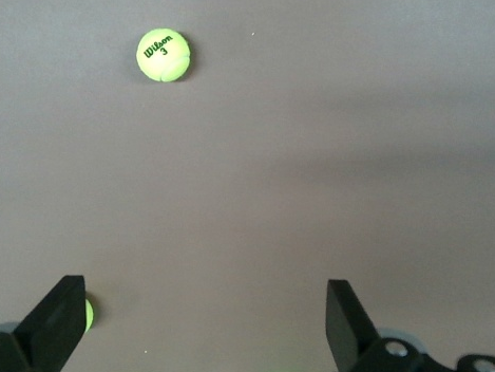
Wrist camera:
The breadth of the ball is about 7.0 cm.
